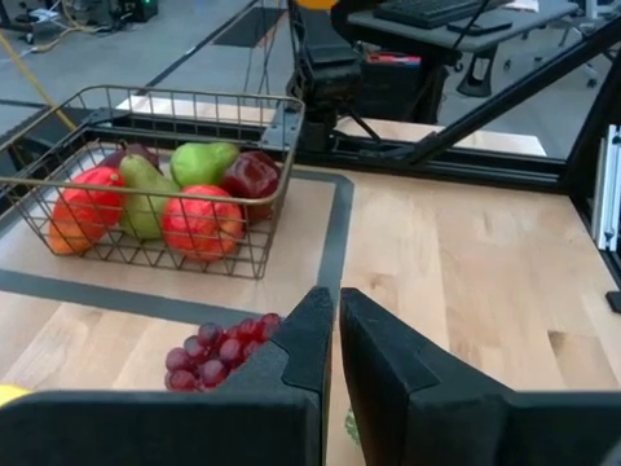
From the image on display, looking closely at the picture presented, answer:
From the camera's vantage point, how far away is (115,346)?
1.205 feet

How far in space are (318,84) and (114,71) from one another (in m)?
3.361

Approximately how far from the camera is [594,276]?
46.6 cm

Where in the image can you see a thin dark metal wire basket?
(154,110)

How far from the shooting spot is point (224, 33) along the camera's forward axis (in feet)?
13.757

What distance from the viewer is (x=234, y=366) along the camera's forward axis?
321 mm

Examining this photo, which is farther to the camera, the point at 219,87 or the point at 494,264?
the point at 219,87

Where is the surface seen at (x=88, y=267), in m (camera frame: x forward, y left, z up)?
(0.439, 0.240, -0.037)

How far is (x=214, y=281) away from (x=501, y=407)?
0.415 metres

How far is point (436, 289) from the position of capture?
0.441m

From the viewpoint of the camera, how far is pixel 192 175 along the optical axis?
481mm

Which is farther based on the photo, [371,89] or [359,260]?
[371,89]

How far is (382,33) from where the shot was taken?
3.388 feet

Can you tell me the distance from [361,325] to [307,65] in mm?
515

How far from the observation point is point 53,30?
394.1cm

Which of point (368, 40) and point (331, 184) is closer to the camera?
point (331, 184)

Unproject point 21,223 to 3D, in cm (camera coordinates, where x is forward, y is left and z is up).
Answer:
(48.9, 35.1, 1.2)
